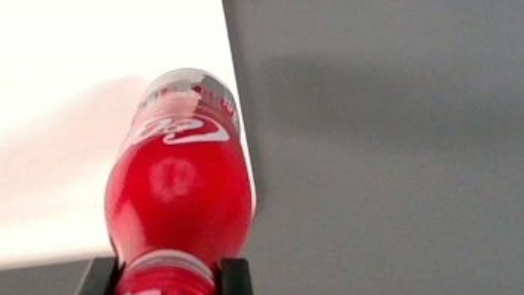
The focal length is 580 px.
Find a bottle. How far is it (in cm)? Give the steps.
Location: (179, 208)
Endpoints: (110, 235), (244, 235)
Apparent size = 244 - 110 = 134 px
Actual size: about 4.2 cm
Depth = focal length * actual size / apparent size = 580 * 4.2 / 134 = 18.2 cm
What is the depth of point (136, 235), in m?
0.167
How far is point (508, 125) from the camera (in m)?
0.399
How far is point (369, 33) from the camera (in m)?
0.389
